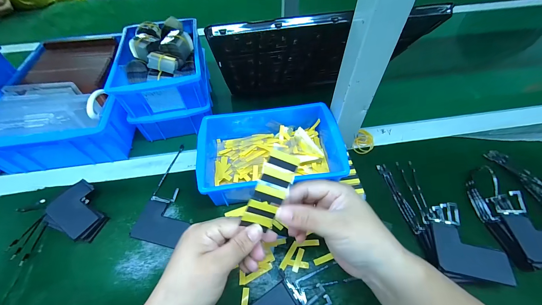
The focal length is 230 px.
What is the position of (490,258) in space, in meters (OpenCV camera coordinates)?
(0.254, 0.123, 0.267)

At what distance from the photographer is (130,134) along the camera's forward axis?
0.41 meters

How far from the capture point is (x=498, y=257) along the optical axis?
0.874 ft

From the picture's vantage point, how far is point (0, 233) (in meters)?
0.32

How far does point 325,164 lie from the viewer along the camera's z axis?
36.5cm

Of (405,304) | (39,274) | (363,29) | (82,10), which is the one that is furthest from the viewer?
(82,10)

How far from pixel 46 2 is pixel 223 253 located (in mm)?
1149

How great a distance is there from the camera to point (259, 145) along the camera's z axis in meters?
0.37

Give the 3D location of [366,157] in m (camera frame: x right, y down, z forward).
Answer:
(0.160, 0.008, 0.386)

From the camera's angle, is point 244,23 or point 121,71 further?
point 121,71

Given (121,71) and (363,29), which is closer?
(363,29)

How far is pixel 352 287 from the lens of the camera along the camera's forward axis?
0.27 m

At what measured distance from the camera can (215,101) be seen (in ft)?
1.90

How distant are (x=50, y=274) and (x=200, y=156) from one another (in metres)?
0.24

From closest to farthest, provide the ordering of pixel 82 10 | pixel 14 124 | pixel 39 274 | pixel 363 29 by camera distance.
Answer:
pixel 363 29 → pixel 39 274 → pixel 14 124 → pixel 82 10

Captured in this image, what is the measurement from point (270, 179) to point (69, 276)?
0.29 metres

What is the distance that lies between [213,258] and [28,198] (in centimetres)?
36.1

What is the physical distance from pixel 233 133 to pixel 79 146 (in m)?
0.24

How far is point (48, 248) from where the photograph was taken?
1.017 ft

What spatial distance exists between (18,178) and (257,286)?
0.42 meters

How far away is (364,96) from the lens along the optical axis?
0.31 meters

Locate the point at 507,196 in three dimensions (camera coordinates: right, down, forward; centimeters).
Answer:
(32.5, 6.1, 31.7)

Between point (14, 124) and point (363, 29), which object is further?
point (14, 124)
